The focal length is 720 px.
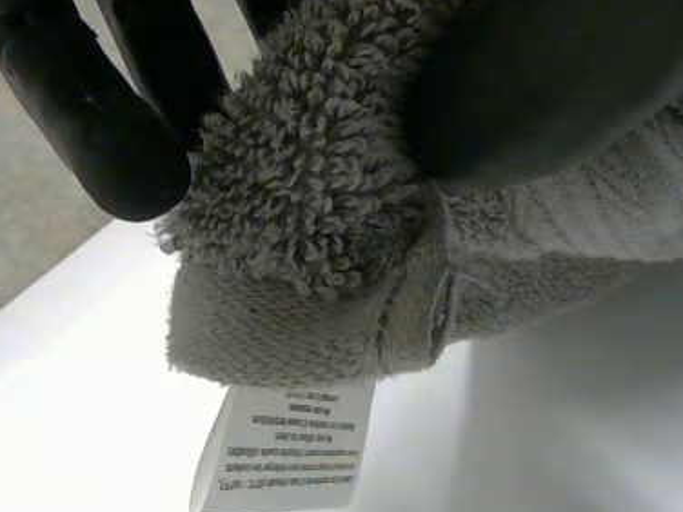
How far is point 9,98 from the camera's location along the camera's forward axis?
0.635 meters

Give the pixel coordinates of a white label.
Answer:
(289,449)

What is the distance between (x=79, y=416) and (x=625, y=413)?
335mm

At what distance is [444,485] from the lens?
26.6 cm

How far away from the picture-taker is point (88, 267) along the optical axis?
2.117ft

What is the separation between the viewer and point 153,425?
1.303ft

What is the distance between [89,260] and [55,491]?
0.289 m

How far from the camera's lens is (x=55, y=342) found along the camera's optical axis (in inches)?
22.08

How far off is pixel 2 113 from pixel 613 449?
59.5cm

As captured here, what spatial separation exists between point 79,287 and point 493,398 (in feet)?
1.457

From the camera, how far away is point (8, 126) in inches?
25.32

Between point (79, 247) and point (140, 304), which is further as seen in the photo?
point (79, 247)

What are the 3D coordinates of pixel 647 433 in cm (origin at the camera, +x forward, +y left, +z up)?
(23.7, -10.0, -5.8)

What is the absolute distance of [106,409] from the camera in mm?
439

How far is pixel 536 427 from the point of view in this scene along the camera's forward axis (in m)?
0.261

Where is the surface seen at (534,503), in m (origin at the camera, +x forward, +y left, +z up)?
(0.242, -0.064, -0.083)

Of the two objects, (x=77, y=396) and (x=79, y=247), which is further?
(x=79, y=247)
